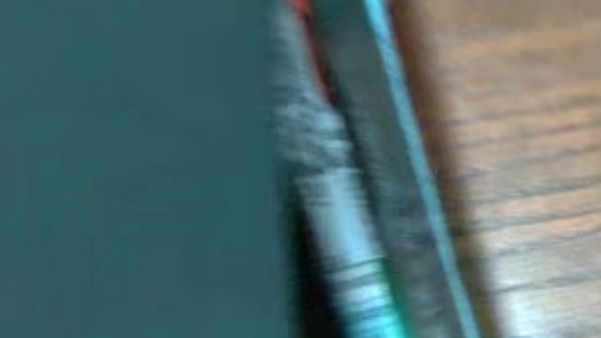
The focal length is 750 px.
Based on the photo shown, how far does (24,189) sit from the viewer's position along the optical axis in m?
0.19

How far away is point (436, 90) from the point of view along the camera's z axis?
0.546 feet

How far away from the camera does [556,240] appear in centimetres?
16.8

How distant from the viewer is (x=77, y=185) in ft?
0.61

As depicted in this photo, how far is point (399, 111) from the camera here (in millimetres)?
155

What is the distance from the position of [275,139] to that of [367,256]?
3.2cm

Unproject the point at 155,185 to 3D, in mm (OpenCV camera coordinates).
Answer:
(-32, 4, 178)

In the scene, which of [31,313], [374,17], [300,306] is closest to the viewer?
[374,17]

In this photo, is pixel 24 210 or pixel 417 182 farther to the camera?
pixel 24 210

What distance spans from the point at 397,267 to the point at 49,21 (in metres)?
0.10

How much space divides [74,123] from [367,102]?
7.0 cm

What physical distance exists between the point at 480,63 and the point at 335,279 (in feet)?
0.19

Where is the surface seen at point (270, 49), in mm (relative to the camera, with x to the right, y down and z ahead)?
(-6, -25, 160)

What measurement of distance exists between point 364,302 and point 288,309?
2.1cm

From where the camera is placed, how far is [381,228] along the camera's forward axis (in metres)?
0.16

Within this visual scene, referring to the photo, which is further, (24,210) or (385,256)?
(24,210)

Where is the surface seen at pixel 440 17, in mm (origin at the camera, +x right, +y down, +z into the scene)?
(31, -34, 162)

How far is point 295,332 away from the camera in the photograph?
17.4 centimetres

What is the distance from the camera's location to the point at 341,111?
15.5cm

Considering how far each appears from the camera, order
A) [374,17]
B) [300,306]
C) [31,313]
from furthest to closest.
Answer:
[31,313]
[300,306]
[374,17]

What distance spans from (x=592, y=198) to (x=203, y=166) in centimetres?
8.9

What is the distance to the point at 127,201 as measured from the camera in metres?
0.18

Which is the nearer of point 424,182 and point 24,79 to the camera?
point 424,182
